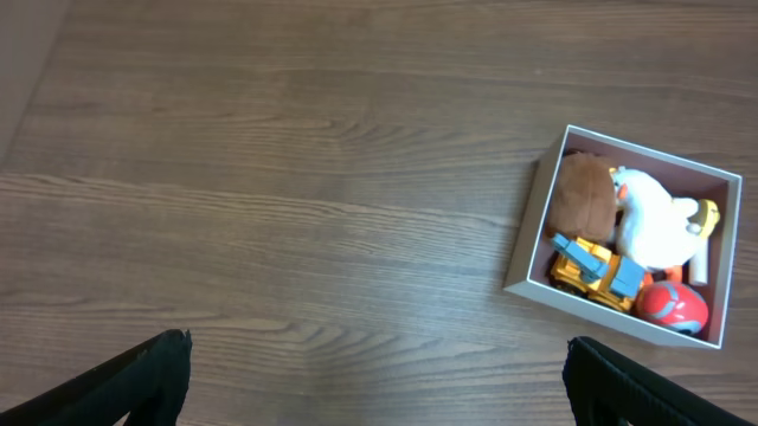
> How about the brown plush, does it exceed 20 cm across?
no
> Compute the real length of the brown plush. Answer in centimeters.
The longest visible dimension of the brown plush is 9.7 cm.
